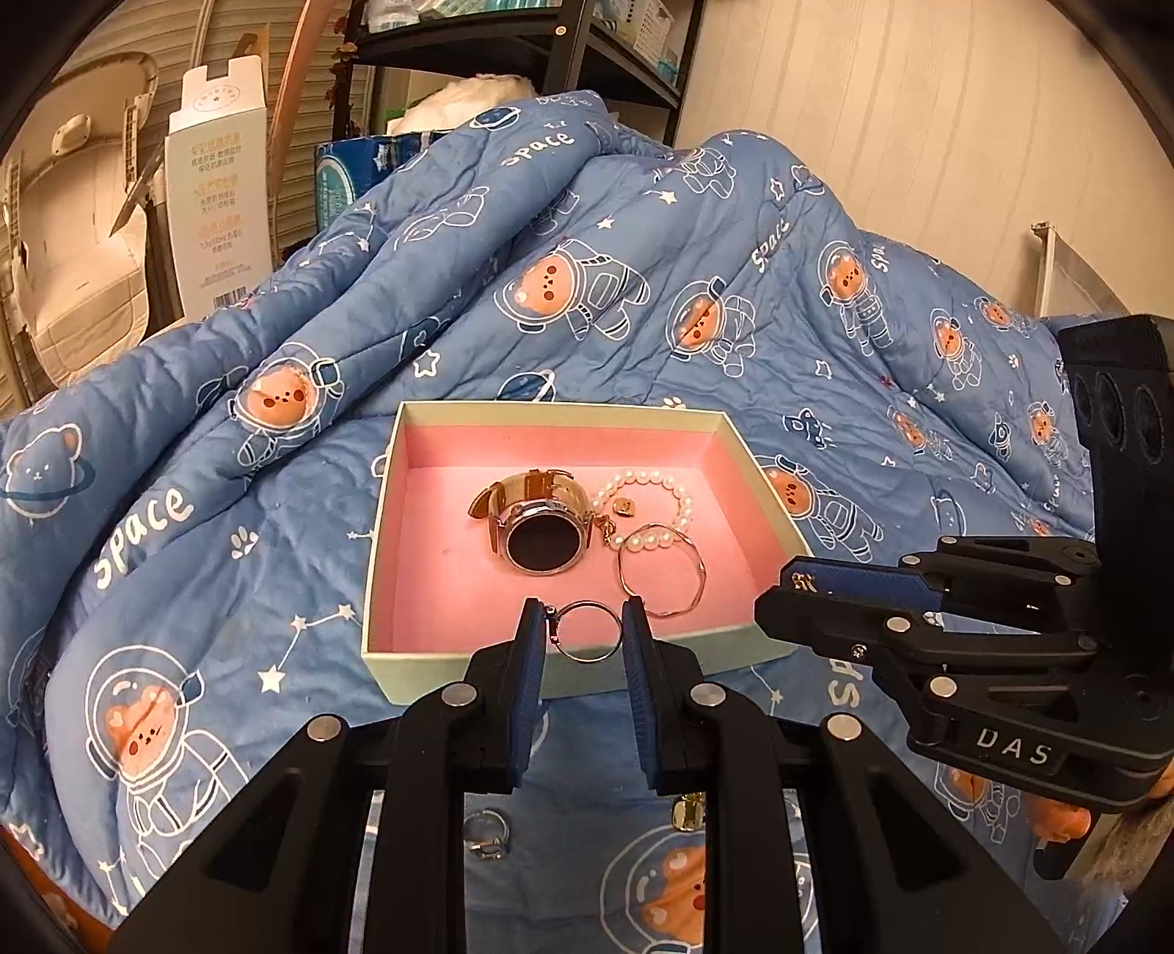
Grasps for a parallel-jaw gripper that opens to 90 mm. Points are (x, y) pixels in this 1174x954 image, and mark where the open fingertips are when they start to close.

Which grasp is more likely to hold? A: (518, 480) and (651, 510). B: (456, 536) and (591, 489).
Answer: B

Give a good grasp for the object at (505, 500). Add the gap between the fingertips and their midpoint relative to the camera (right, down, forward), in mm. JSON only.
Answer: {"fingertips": [[450, 511], [608, 531]], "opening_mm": 85, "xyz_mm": [-30, 14, 236]}

